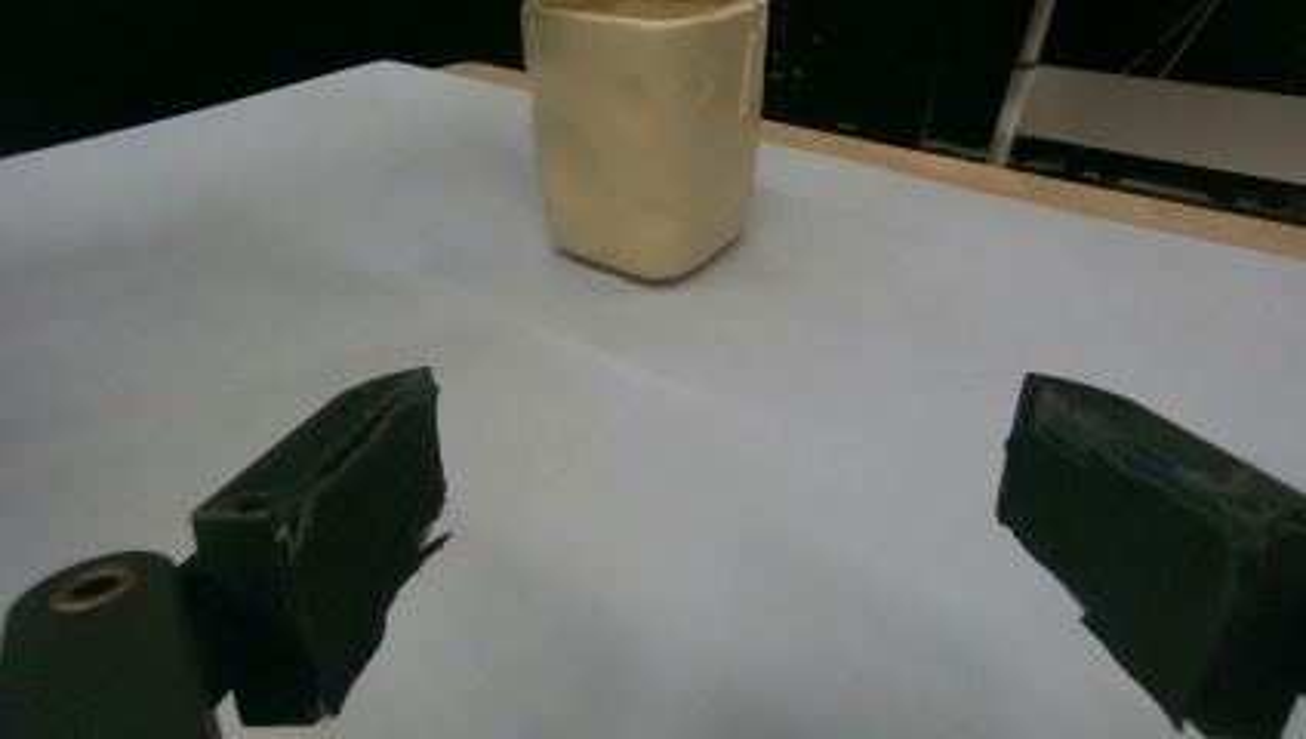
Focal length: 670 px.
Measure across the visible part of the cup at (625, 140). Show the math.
Actual size ≈ 9.6 cm
Endpoints: (537, 140), (756, 140)
Size in the image = 756 − 537 = 219 px
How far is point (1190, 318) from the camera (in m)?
0.281
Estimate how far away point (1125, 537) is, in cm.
7.2
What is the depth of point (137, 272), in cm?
32.6
